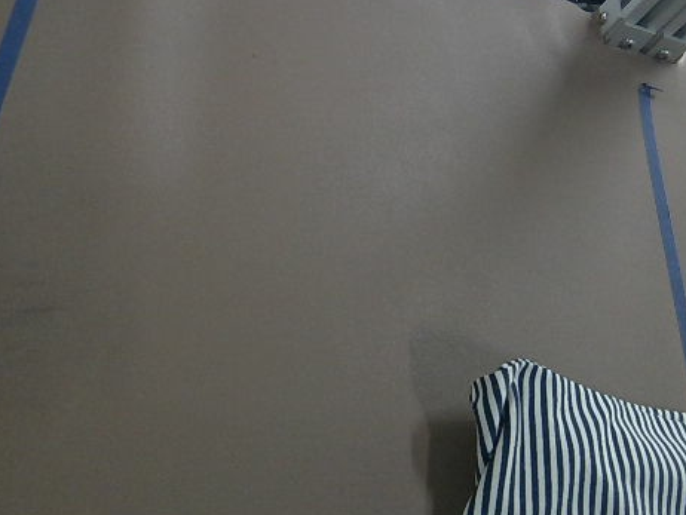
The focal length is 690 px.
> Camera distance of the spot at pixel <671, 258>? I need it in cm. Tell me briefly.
Along the camera's viewing axis, the spot at pixel <671, 258> is 43.1 centimeters out.
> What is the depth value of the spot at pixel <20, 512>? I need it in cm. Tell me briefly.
The distance between the lens and the spot at pixel <20, 512> is 27.6 centimeters.
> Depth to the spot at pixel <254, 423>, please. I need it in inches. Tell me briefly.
In camera coordinates, the spot at pixel <254, 423> has a depth of 12.4 inches.
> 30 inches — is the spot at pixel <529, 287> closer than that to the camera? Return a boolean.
True
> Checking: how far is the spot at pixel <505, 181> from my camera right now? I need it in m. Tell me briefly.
The spot at pixel <505, 181> sits 0.416 meters from the camera.
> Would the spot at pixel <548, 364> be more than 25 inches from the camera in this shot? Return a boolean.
False
